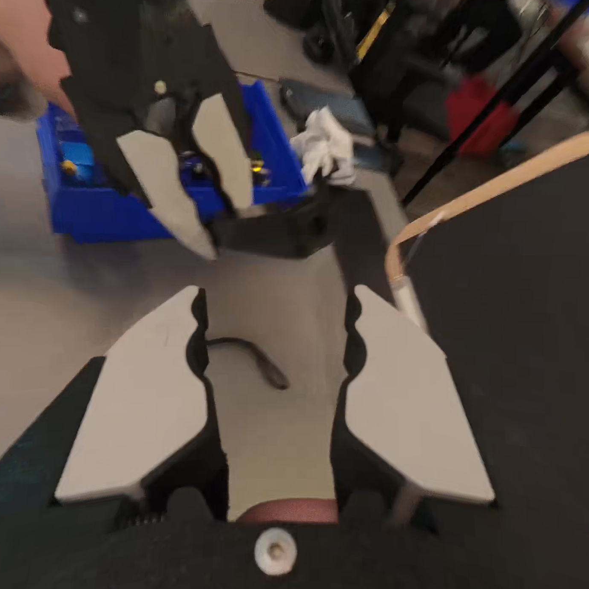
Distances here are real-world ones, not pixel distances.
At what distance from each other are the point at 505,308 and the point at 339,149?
1.278ft

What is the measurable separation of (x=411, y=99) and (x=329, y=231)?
4.957ft

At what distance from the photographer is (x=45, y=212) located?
0.406m

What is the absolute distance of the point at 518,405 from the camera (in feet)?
0.975

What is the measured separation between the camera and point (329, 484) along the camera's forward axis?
1.249 feet

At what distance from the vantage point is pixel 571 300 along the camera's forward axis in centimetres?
30.1

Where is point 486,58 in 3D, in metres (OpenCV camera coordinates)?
(1.331, -1.638, 2.574)

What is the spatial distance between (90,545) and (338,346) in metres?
0.438

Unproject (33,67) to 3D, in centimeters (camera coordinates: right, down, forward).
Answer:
(-15.6, -13.5, 20.6)

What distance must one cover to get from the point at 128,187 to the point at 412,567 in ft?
0.706

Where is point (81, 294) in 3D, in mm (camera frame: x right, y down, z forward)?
(-241, 1, 375)

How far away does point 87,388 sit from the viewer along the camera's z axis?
0.077m

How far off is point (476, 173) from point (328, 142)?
217.7 cm

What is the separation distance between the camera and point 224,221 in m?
0.195

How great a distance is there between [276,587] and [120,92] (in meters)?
0.220

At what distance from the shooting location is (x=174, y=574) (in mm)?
44

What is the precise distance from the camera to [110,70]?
0.585 ft

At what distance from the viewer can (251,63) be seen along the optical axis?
75.3 centimetres
